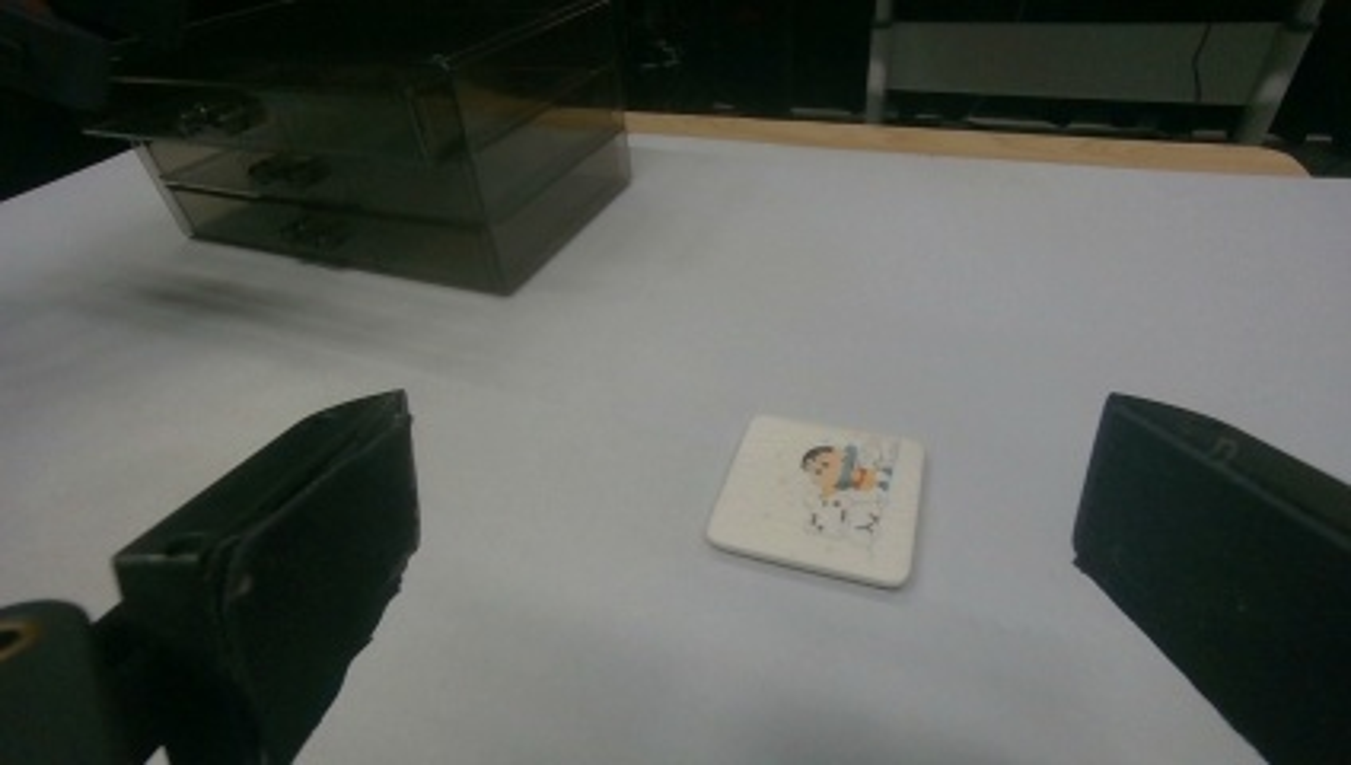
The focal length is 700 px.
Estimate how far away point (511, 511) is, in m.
0.225
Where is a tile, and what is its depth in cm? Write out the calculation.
Location: (817, 498)
Endpoints: (724, 484), (919, 516)
Span in the image = sqrt((919 - 724)**2 + (516 - 484)**2) = 198 px
True span ~ 5.9 cm
Distance = focal length * true span / span in the image = 700 * 5.9 / 198 = 20.9 cm
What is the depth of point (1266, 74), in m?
1.400
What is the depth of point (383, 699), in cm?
17.9
